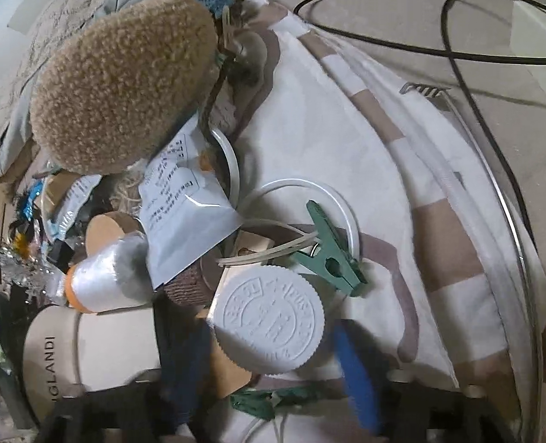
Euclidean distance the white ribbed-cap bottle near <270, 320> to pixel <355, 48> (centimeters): 15
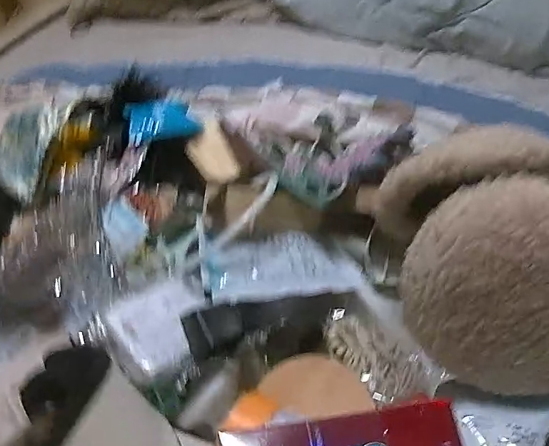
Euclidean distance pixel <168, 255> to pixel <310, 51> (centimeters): 44
